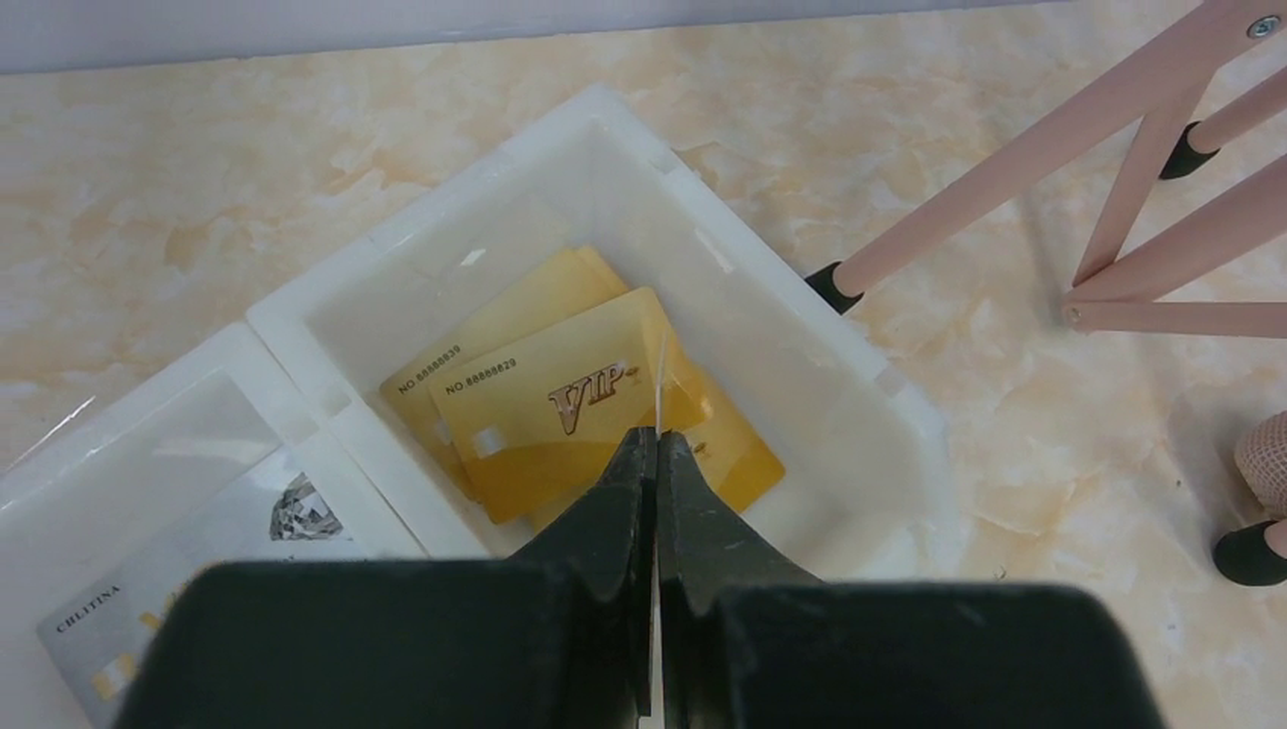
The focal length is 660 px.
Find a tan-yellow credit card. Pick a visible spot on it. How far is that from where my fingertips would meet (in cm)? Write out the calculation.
Where the fingertips would meet: at (654, 450), depth ≈ 14.9 cm
Tan-yellow credit card: at (542, 403), depth ≈ 22.5 cm
Ahead = object depth − fingertip depth = 22.5 − 14.9 = 7.6 cm
Right of the fingertips ≈ -3.8 cm
Down from the fingertips ≈ -0.6 cm
Straight-line distance = √(ahead² + right² + down²) = √(7.6² + (-3.8)² + (-0.6)²) = 8.5 cm
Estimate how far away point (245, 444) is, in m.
0.195
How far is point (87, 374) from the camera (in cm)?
23.6
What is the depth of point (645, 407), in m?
0.228
